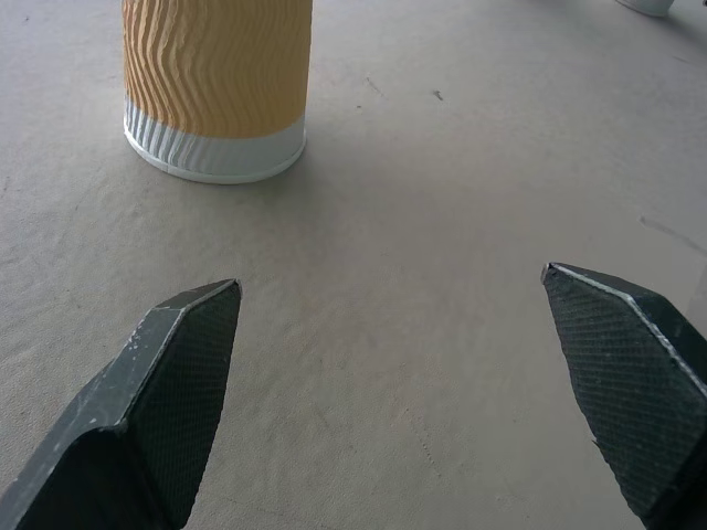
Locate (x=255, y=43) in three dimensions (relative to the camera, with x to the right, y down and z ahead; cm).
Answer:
(-3.1, -7.0, 13.5)

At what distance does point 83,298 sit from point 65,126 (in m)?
0.076

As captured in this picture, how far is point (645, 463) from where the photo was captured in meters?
0.065

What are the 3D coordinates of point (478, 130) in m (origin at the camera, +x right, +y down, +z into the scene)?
(0.065, -0.071, 0.225)

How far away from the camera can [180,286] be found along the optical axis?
13.2 centimetres

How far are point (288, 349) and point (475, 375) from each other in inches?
2.38

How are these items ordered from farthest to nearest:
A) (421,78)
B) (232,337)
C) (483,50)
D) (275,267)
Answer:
(483,50)
(421,78)
(275,267)
(232,337)

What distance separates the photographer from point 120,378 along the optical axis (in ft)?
0.203

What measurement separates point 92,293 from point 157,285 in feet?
0.057

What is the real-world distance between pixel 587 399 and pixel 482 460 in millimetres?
52

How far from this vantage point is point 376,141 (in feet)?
0.651

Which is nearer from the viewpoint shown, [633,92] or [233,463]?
[233,463]

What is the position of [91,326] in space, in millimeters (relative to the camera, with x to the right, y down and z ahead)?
(-72, 16, 118)

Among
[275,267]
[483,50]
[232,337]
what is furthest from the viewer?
[483,50]

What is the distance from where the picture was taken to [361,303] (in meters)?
0.145

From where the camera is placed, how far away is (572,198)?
8.29 inches

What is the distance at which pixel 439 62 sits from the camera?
10.18 inches

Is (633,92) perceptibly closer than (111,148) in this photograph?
No

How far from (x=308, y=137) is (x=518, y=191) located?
100mm

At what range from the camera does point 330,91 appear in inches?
8.38

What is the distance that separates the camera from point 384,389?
0.130m

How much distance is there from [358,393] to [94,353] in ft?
0.238

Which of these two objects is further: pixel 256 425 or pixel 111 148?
pixel 111 148
